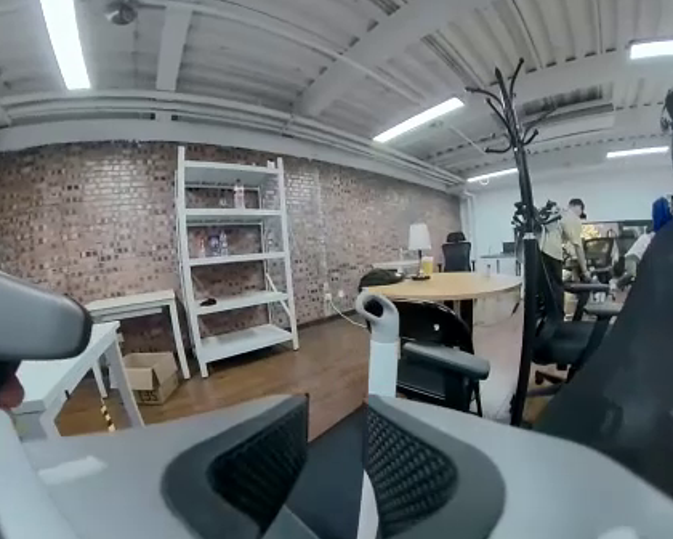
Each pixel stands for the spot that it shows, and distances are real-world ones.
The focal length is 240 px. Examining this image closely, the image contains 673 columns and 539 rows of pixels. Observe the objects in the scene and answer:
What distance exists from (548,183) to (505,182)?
0.943 metres

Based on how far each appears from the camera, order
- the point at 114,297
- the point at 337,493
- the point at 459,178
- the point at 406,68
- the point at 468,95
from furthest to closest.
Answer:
1. the point at 459,178
2. the point at 468,95
3. the point at 406,68
4. the point at 114,297
5. the point at 337,493

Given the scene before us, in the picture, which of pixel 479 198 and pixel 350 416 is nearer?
pixel 350 416

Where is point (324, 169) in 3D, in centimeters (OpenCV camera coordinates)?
(-17.4, -144.5, 334.0)

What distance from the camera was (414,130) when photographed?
331.2cm

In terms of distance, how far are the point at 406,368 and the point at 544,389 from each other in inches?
33.98

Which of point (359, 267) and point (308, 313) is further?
point (359, 267)

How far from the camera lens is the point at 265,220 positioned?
2.776 metres

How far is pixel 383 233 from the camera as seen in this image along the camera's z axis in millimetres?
4008

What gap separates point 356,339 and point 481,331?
1433 mm

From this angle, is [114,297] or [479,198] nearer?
[114,297]

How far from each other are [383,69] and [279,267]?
2570 millimetres

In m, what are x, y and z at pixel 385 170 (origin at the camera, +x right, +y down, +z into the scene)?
(0.858, -1.741, 4.049)

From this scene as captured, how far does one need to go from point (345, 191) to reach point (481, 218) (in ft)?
10.994

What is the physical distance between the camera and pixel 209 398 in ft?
4.890

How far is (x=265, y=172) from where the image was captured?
7.232 feet

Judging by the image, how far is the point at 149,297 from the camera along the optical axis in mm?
1752

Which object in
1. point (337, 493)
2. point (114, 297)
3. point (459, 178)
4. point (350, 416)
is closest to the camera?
point (337, 493)

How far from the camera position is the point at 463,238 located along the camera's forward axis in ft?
12.847

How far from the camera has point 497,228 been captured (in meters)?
4.582

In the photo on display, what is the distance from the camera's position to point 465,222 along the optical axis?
5.221 m

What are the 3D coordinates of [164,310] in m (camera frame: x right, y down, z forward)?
(-1.746, 0.407, 2.130)

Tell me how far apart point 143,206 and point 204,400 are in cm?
190.4
